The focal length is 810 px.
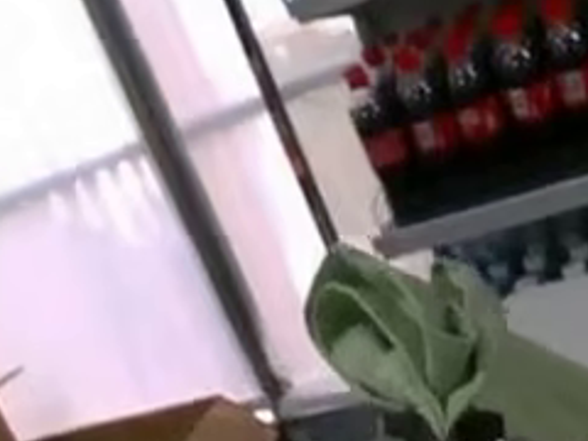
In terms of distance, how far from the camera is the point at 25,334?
8.028 feet

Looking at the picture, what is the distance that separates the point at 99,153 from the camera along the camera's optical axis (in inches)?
84.24

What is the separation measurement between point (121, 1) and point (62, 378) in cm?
114.5

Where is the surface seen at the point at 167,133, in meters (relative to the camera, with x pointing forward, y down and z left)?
(2.016, -0.210, 0.299)

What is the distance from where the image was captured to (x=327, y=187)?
1895 millimetres

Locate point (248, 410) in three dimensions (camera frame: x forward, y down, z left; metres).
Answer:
(2.168, 0.503, 0.114)

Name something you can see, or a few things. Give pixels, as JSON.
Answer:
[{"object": "green fabric", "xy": [403, 336]}]

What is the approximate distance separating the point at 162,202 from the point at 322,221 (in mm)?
1101

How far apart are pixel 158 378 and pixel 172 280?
329 millimetres

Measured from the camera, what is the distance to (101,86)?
6.764 feet

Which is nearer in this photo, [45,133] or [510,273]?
[510,273]

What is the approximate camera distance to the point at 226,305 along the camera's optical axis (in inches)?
84.16

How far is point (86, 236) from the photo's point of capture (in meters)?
2.25

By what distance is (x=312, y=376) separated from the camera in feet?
7.14

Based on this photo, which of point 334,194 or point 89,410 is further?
point 89,410

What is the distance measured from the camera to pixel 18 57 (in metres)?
2.11

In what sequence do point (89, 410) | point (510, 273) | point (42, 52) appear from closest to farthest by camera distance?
point (510, 273), point (42, 52), point (89, 410)

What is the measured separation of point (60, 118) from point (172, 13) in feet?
1.47
